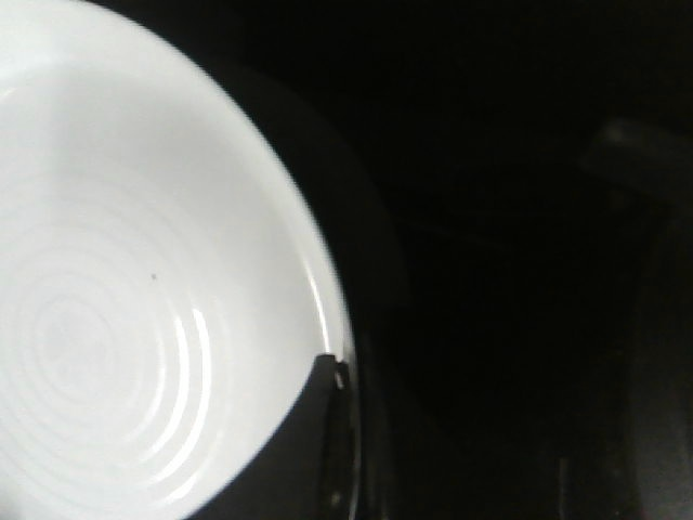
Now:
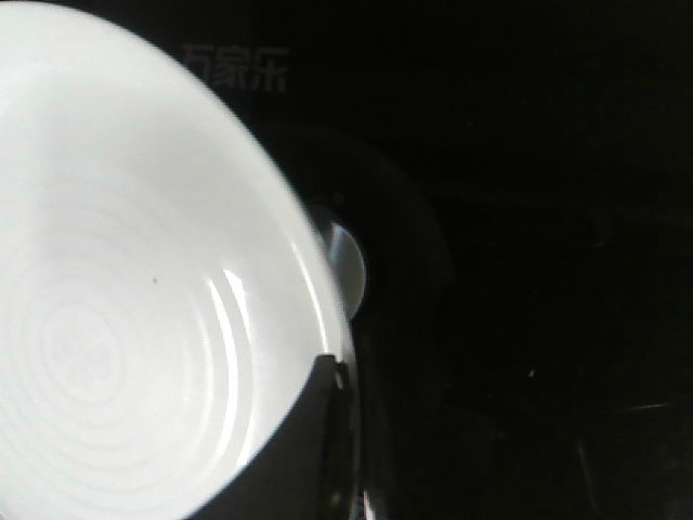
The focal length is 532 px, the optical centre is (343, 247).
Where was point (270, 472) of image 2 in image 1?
on the gripper
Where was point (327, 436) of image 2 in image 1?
on the gripper
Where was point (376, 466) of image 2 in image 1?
on the gripper
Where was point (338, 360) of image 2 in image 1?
on the gripper
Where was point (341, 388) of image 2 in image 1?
on the gripper
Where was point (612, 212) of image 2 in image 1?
out of view
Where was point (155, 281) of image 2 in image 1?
moved
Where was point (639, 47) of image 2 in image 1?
out of view
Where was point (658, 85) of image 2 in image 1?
out of view
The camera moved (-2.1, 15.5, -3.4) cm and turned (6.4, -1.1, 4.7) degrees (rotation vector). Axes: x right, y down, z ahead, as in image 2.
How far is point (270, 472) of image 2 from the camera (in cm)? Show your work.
Match in image 1: it moves with the camera, so can't triangulate
Estimated depth ≈ 7.2 cm
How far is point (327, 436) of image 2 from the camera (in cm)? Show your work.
Match in image 1: it moves with the camera, so can't triangulate
Estimated depth ≈ 8.1 cm
